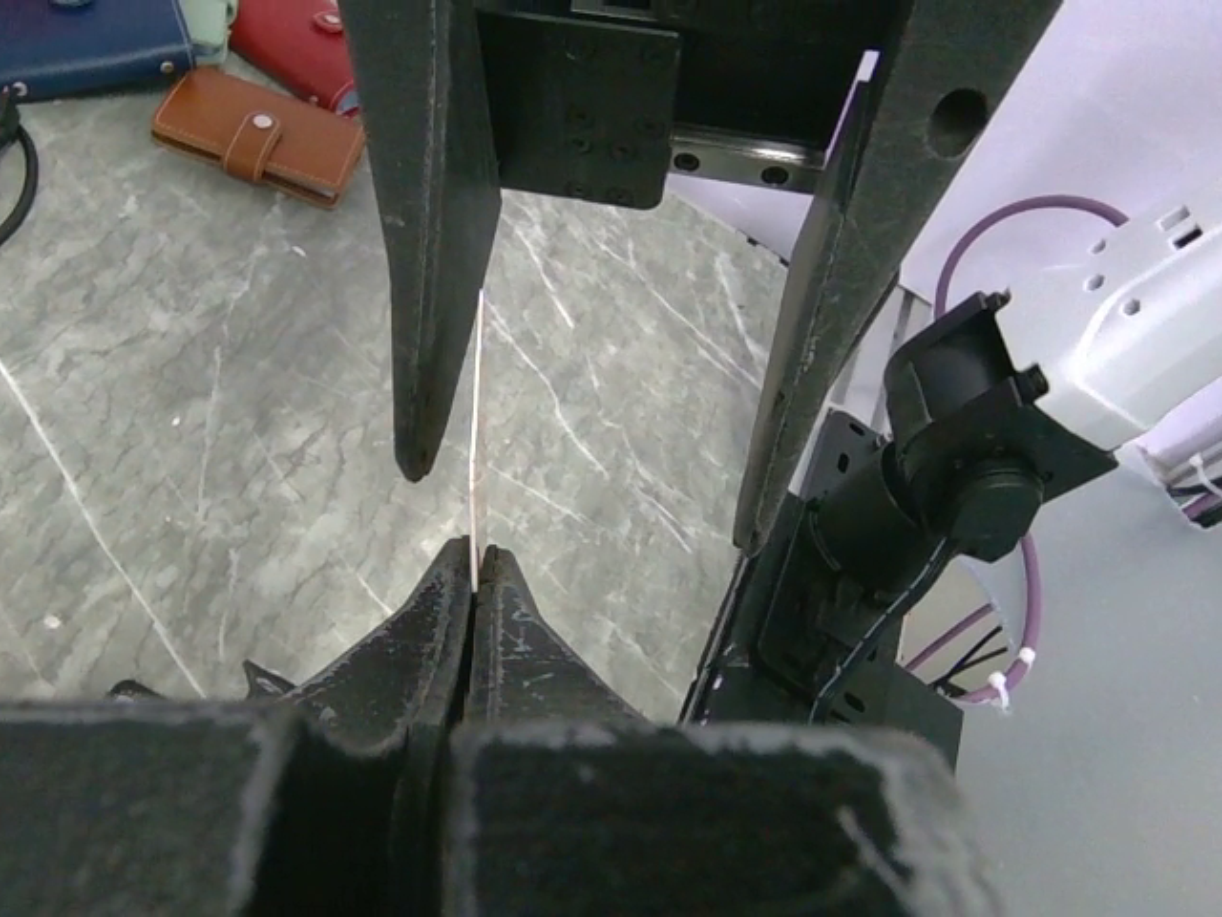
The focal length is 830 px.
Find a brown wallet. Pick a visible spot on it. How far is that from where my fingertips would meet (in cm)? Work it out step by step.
Where the fingertips would meet: pixel (485, 560), depth ≈ 14.9 cm
Brown wallet: pixel (281, 144), depth ≈ 44.8 cm
Ahead = object depth − fingertip depth = 44.8 − 14.9 = 29.9 cm
Right of the fingertips ≈ -12.4 cm
Down from the fingertips ≈ -19.2 cm
Distance = √(ahead² + right² + down²) = √(29.9² + (-12.4)² + (-19.2)²) = 37.6 cm
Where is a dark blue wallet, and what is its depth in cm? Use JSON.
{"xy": [58, 48], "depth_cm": 42.0}
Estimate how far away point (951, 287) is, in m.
0.619
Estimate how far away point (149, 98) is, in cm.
46.1
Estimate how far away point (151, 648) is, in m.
0.295
